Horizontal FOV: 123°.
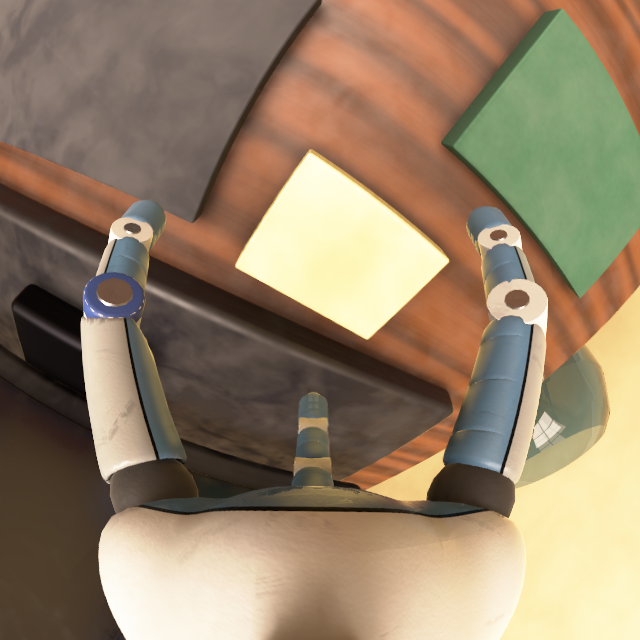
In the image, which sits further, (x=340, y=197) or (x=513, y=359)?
(x=340, y=197)

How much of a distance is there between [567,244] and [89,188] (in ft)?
1.354

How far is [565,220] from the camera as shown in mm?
176

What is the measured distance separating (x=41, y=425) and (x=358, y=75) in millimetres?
377

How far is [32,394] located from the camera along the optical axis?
18.5 centimetres

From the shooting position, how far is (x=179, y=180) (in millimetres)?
172

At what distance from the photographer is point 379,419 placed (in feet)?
1.028

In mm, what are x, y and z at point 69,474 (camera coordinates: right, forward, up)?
(-215, 166, -133)

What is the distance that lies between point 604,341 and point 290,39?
1599 mm

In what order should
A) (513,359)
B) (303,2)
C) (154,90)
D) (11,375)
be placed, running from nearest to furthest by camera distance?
1. (513,359)
2. (303,2)
3. (154,90)
4. (11,375)

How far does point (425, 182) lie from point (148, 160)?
197 millimetres

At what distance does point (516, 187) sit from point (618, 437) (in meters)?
1.357

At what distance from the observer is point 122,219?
86 millimetres

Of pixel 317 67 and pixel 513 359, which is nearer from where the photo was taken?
pixel 513 359

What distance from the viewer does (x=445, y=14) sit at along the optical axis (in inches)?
4.25

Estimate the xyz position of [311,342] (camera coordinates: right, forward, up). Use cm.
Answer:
(-0.7, 25.9, -2.0)

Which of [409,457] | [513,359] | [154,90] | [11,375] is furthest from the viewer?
[409,457]

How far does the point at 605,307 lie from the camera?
0.859ft

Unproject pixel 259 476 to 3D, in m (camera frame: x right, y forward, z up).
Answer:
(-0.064, 0.278, -0.164)

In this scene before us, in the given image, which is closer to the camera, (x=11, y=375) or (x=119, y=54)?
(x=119, y=54)

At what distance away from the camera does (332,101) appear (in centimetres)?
15.7

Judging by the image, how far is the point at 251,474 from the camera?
0.903ft

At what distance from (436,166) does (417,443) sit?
1.356 feet
